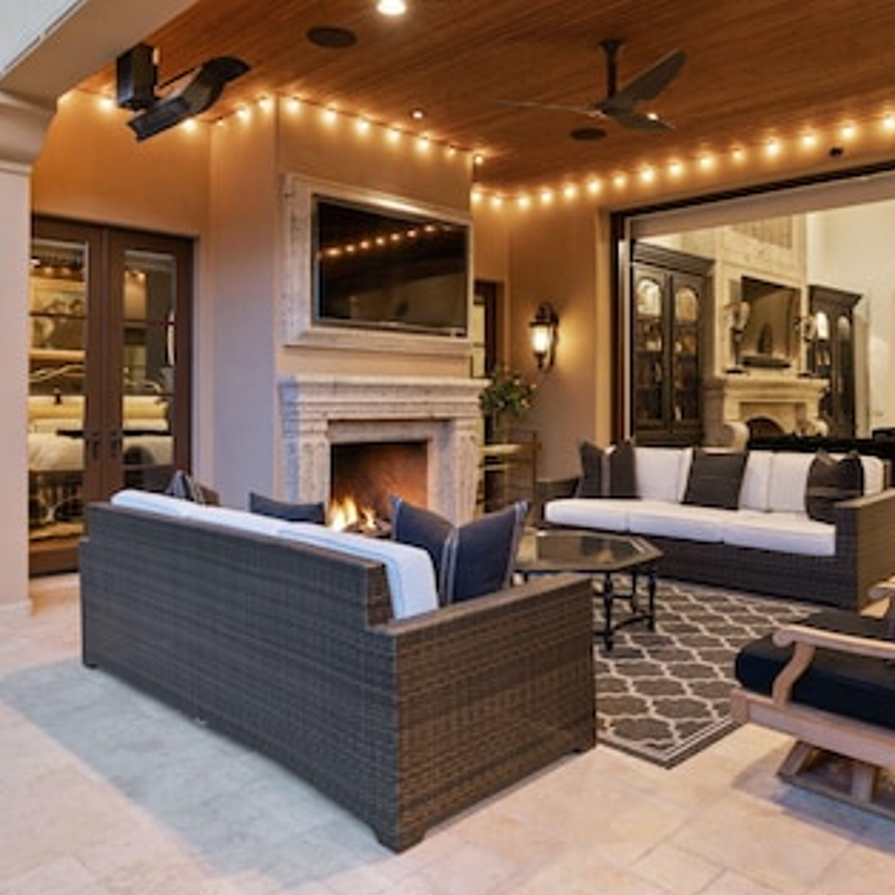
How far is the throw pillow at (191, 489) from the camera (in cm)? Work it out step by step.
Opposite edges: (168, 481), (221, 501)
Actual size ≈ 26.7 cm
Apparent size = √((221 − 168)² + (501 − 481)²) = 57 px
Focal length ≈ 810 px
Depth = focal length × actual size / apparent size = 810 × 26.7 / 57 = 379.4 cm
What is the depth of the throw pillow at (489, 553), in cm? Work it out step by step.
Opposite edges: (527, 503), (442, 605)
Actual size ≈ 45.0 cm
Apparent size = √((527 − 442)² + (605 − 503)²) = 133 px
Depth = focal length × actual size / apparent size = 810 × 45.0 / 133 = 274.1 cm
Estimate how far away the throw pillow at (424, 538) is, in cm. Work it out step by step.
Opposite edges: (392, 497), (442, 604)
Actual size ≈ 42.8 cm
Apparent size = √((442 − 392)² + (604 − 497)²) = 118 px
Depth = focal length × actual size / apparent size = 810 × 42.8 / 118 = 293.8 cm
